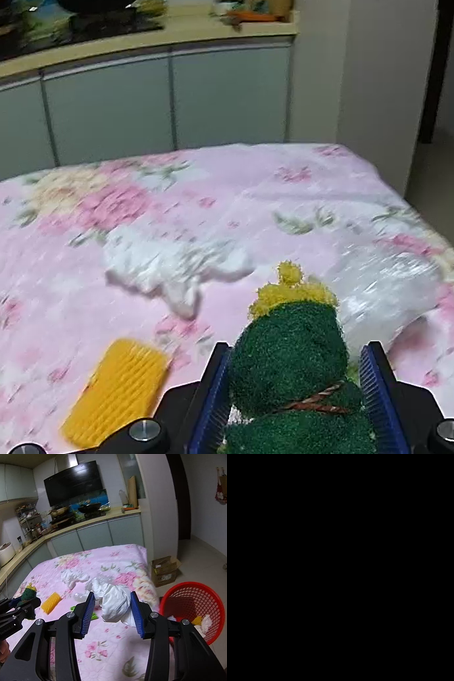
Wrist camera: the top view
<question>Taking the green scouring sponge located at column 292, row 412 as the reference, how far behind it is the white crumpled bag located at column 170, row 270 in depth?</question>
<answer>204 millimeters</answer>
<question>Let me know the depth of the yellow ridged sponge located at column 117, row 399.</question>
<answer>220 millimeters</answer>
<question>How far off is the spot at column 279, row 196 from whoever took this picture?</question>
<answer>420 millimeters</answer>
